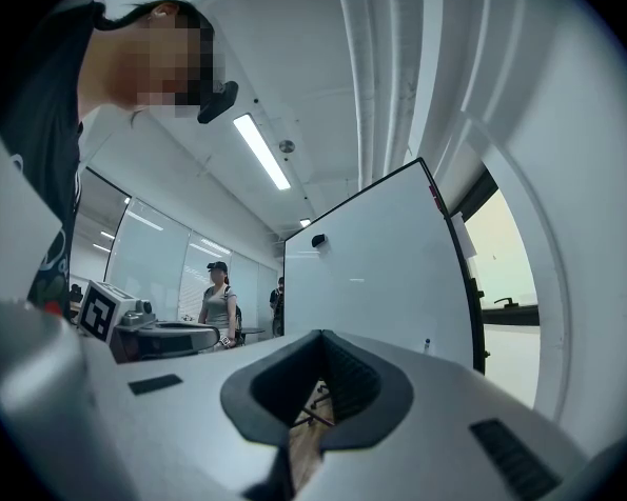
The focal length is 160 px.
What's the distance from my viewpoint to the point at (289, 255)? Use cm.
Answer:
133.9 centimeters
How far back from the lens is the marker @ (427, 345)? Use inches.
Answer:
16.1 inches
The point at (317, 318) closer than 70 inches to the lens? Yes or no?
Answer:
yes
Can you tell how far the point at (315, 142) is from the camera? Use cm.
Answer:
212.6 centimeters
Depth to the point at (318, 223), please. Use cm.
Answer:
110.6 centimeters
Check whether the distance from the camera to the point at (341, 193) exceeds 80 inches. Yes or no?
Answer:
yes
